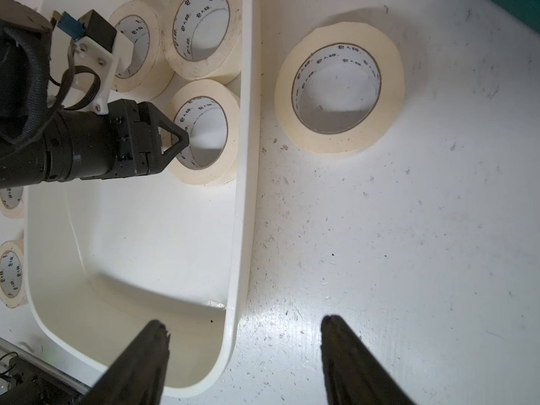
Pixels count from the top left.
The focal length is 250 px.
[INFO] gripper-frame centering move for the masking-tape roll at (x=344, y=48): Right 0.096 m, up 0.096 m
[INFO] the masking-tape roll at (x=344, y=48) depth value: 0.241 m
